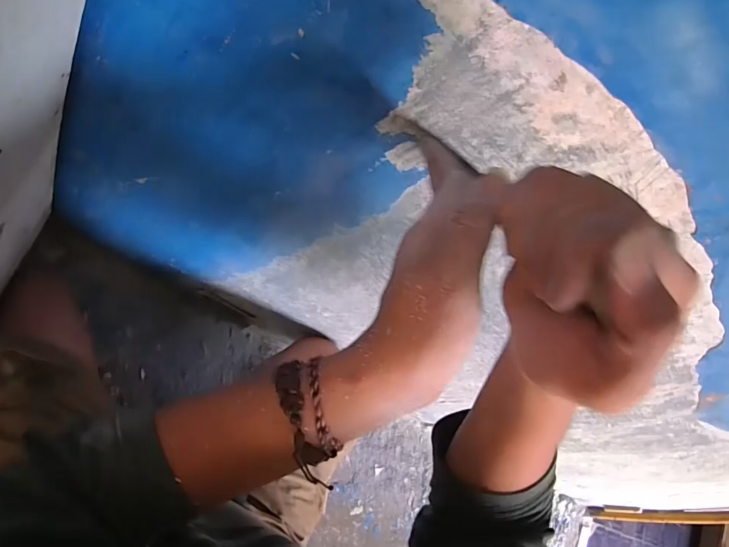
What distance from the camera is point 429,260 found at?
0.201 m

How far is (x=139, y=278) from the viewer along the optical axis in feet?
2.257

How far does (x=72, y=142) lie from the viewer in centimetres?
41.5

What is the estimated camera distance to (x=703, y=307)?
0.354m

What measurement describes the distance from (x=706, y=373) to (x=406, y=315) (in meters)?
0.485

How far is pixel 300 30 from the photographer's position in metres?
0.259

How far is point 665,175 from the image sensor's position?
0.861ft

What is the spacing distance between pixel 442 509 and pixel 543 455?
9.6cm

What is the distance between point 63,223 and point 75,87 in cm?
35.7

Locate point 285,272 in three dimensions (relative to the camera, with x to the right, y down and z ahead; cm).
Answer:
(-9.3, -0.2, 54.0)

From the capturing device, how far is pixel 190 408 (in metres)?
0.214

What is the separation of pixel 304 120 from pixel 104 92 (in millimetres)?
189

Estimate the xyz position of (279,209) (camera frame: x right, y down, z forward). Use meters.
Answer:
(-0.080, -0.060, 0.429)

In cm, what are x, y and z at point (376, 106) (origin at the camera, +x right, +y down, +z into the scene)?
(0.9, -11.2, 29.7)

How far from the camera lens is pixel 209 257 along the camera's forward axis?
1.854 feet

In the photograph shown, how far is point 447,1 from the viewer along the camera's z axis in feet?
0.721
